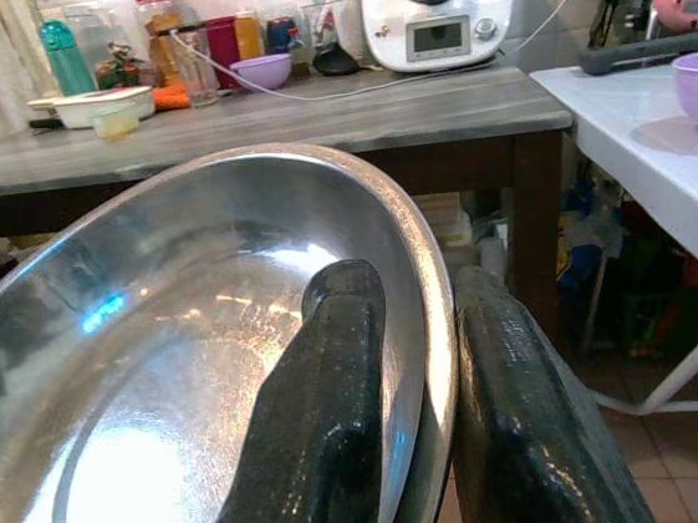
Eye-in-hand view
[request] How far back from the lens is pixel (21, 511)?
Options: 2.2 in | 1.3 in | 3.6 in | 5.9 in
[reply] 5.9 in
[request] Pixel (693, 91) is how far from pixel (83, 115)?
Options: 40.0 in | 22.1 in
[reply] 40.0 in
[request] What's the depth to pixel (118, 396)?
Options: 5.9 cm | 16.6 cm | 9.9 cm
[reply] 16.6 cm
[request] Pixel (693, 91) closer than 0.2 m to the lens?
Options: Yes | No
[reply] No
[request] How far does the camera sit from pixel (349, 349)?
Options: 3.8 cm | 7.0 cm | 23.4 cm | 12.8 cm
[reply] 7.0 cm
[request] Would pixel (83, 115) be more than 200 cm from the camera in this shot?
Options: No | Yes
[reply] No
